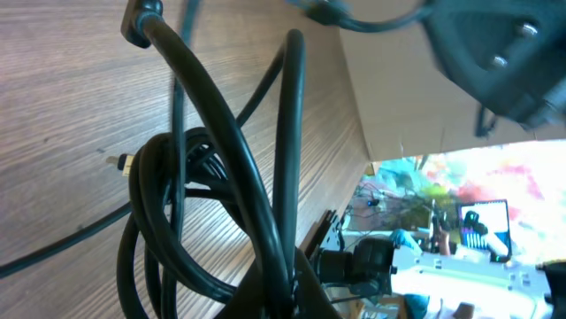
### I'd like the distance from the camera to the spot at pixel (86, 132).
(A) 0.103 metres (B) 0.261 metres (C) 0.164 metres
B

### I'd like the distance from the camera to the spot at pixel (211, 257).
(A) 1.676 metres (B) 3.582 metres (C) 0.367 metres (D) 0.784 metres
C

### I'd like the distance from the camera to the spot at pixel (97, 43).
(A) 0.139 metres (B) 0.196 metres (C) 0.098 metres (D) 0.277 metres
D

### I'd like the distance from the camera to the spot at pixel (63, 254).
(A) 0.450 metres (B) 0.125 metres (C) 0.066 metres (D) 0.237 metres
D

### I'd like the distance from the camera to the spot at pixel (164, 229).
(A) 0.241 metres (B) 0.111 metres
B

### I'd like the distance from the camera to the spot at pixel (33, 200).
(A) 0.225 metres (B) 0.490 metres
A

